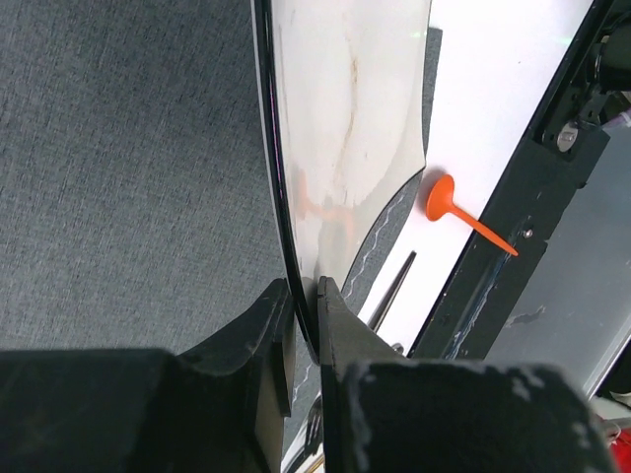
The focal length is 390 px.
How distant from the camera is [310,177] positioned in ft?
0.482

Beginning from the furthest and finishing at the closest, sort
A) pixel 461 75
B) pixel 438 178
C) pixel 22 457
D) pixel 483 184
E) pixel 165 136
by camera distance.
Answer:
1. pixel 483 184
2. pixel 438 178
3. pixel 461 75
4. pixel 165 136
5. pixel 22 457

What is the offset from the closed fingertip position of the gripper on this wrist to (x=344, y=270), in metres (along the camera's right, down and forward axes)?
(0.016, -0.002, 0.030)

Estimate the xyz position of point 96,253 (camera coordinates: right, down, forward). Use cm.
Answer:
(-13.0, 0.8, 22.2)

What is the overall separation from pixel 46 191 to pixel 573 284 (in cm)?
59.1

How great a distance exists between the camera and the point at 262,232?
10.53 inches

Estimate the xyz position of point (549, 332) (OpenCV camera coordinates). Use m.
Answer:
(0.329, 0.132, 0.547)

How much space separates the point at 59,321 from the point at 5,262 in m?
0.045

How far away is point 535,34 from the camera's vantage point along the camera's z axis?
314 mm

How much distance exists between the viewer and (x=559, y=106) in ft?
1.167

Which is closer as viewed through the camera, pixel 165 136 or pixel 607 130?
pixel 165 136

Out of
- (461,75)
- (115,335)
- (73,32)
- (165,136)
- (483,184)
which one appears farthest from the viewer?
(483,184)

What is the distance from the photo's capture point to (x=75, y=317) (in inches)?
9.05

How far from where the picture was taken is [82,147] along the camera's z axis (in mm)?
198

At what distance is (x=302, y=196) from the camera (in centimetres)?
14.1

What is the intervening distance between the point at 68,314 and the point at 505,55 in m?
0.365

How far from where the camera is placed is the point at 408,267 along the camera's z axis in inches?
13.78

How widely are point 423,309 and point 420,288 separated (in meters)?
0.029

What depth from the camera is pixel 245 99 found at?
22.7cm

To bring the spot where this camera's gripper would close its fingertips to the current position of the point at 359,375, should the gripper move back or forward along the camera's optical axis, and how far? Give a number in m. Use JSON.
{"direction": "back", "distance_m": 0.117}

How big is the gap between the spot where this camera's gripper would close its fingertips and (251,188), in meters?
0.120

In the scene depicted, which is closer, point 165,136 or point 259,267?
point 165,136

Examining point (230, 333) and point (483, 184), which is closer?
point (230, 333)

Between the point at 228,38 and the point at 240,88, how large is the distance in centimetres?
2.6

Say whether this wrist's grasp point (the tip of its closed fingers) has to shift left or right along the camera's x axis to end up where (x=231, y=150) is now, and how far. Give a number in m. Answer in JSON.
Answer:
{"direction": "left", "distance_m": 0.049}

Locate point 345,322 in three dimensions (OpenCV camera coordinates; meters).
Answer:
(0.006, 0.020, 0.095)

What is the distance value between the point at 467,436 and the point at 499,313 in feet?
1.567
